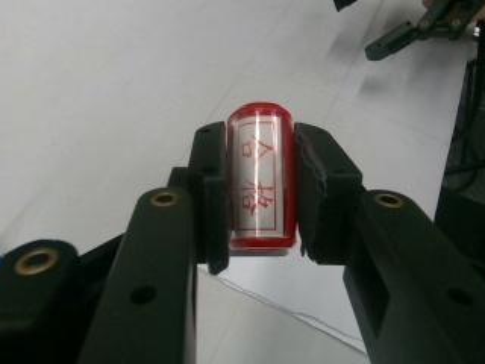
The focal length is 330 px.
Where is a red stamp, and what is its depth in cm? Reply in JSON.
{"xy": [261, 181], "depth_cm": 10.3}
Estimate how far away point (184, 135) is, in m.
0.28
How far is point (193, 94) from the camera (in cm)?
30.2
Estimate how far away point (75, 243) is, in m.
0.23
